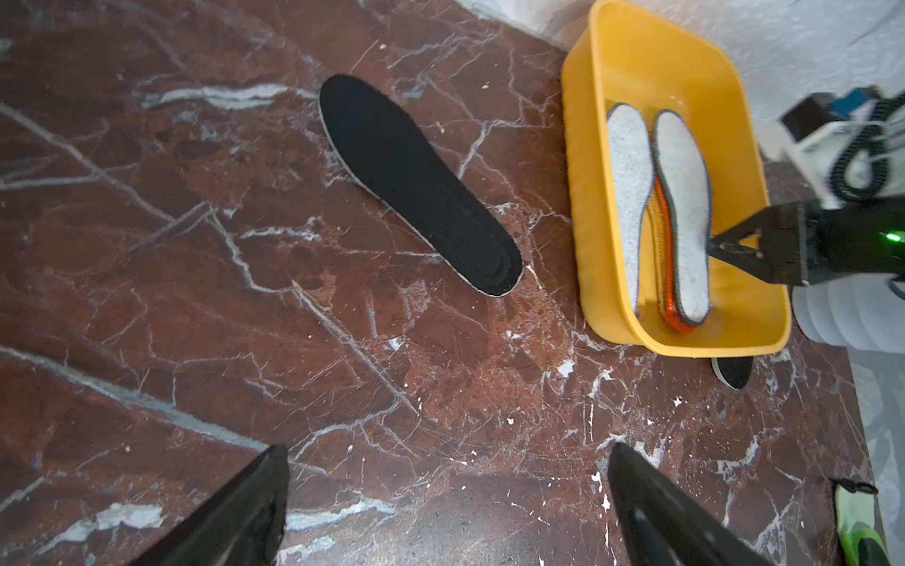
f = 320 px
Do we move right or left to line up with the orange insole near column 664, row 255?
Right.
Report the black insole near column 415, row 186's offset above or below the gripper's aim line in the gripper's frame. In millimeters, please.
Up 30mm.
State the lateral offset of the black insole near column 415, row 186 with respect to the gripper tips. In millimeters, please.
Left 32mm.
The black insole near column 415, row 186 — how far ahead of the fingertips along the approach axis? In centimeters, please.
22.9cm.
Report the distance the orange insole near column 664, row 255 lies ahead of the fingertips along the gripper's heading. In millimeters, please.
284mm.
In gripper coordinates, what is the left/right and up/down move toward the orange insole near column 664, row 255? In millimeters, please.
Right 253mm, down 56mm.
